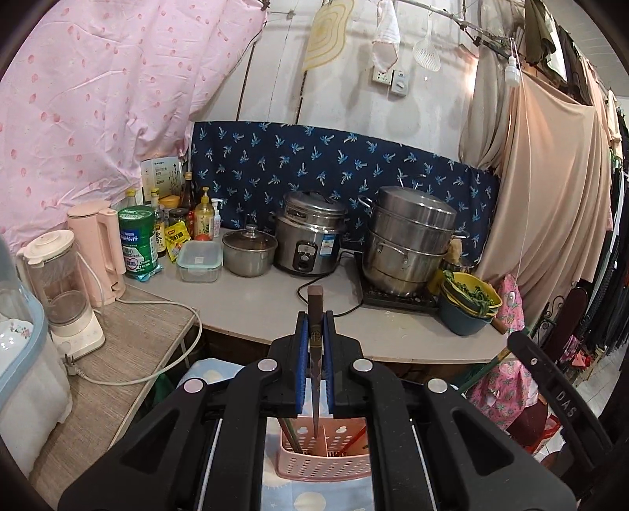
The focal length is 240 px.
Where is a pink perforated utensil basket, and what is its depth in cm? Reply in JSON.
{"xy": [315, 462], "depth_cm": 22.9}
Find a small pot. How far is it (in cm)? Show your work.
Pixel: (250, 249)
Opposite edges: (249, 224), (249, 276)
Apparent span = 276 - 224 = 52 px
Actual span ≈ 17.2 cm
Distance from the camera = focal length × actual span / apparent span = 240 × 17.2 / 52 = 79.4 cm
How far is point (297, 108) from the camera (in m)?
0.947
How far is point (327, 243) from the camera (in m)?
0.795
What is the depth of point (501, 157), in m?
0.822
